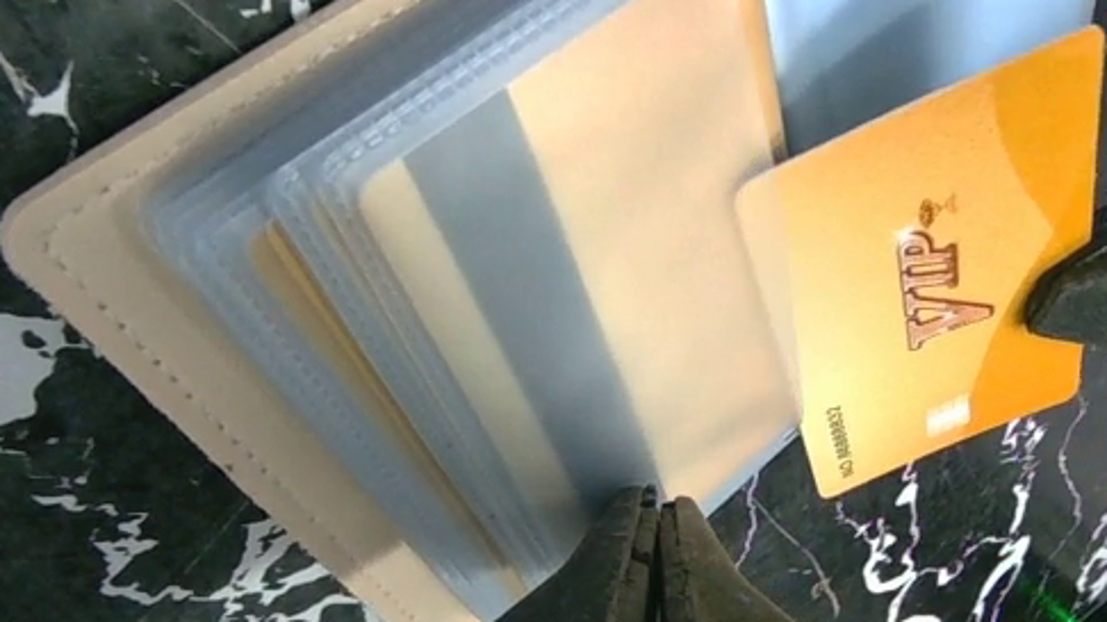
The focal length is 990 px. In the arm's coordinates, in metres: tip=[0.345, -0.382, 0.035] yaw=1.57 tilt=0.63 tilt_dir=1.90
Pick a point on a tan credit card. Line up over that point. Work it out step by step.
Tan credit card: at (923, 213)
Where the gripper would land: (579, 431)
Gap right in the picture ≈ 0.046 m
Gap up in the picture ≈ 0.038 m
Picture right, in the arm's axes = (cos(yaw), sin(yaw)) = (cos(1.57), sin(1.57)) = (0.001, 1.000)
Picture up, in the arm's axes = (-sin(yaw), cos(yaw)) = (-1.000, 0.001)
Move = gap right × picture right + gap up × picture up = 0.046 × (0.001, 1.000) + 0.038 × (-1.000, 0.001) = (-0.038, 0.046) m
New position = tip + move = (0.345, -0.382) + (-0.038, 0.046) = (0.307, -0.336) m
Length of the move = √((-0.038)² + 0.046²) = 0.060 m
Lined up before the move (within 0.02 m)? 0.060 ≥ 0.02, so no
